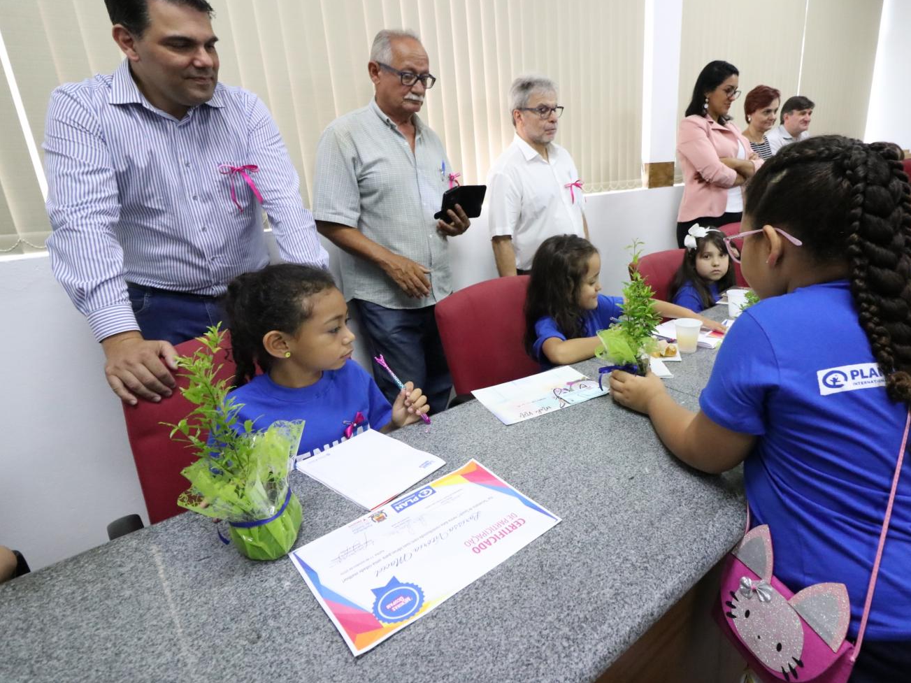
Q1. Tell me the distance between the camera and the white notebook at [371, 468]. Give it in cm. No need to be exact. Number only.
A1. 89

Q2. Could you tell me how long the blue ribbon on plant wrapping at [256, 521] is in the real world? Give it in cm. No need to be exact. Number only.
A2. 9

